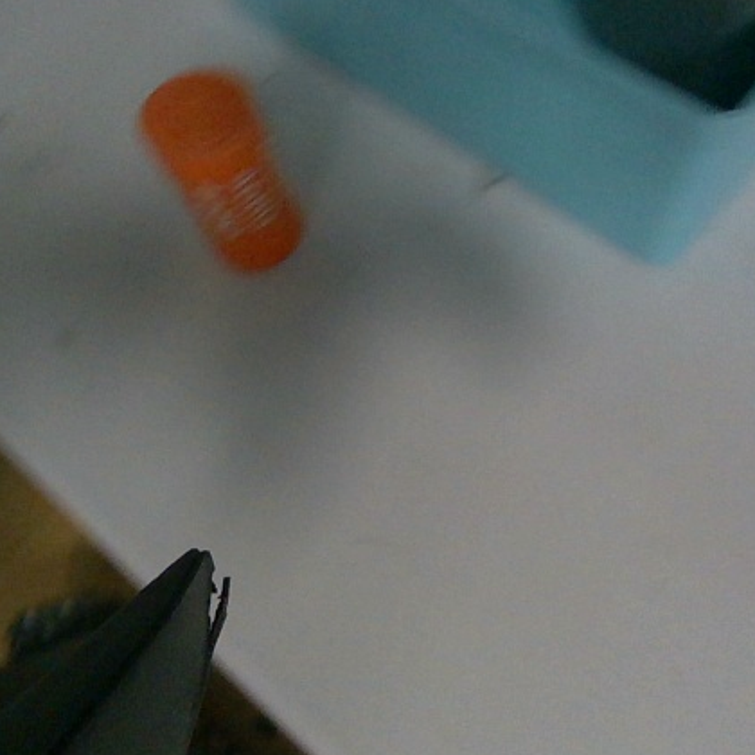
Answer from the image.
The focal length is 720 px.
**To reach the cylinder, how far do I go left or right, up or down, forward or back?
A. 3.4 in right, then 0.2 in up, then 8.4 in forward B. 3.4 in left, then 0.2 in up, then 8.4 in forward**
B.

